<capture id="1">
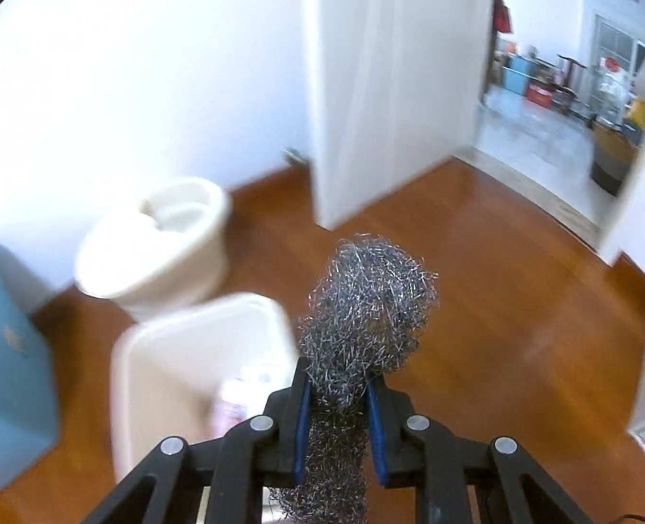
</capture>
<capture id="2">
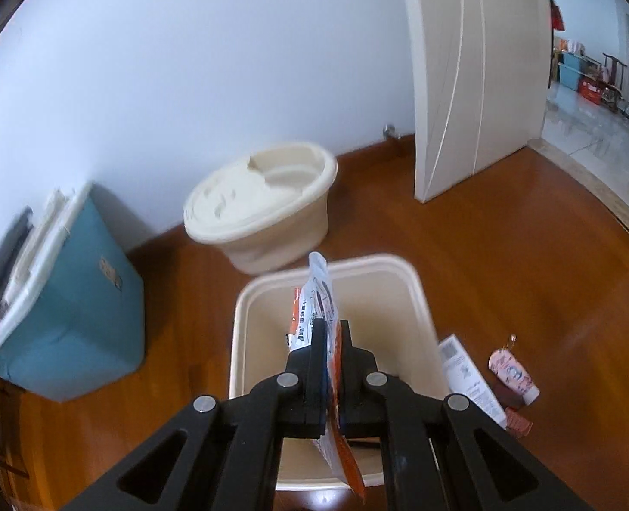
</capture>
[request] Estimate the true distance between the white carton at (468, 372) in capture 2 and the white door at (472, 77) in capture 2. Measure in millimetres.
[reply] About 680 millimeters.
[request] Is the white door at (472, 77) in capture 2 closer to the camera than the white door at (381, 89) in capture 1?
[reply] Yes.
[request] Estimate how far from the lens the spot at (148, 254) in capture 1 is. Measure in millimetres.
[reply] About 486 millimeters.
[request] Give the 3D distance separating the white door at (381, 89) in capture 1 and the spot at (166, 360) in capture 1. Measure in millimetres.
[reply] About 738 millimeters.
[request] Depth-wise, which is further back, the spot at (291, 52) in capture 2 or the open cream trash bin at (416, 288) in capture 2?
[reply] The spot at (291, 52) in capture 2.
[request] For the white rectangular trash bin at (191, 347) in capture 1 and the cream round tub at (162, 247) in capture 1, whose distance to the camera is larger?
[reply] The cream round tub.
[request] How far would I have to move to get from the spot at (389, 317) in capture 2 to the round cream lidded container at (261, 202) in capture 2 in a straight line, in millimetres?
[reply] About 323 millimeters.
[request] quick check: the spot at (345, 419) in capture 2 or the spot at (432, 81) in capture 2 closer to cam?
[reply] The spot at (345, 419) in capture 2.
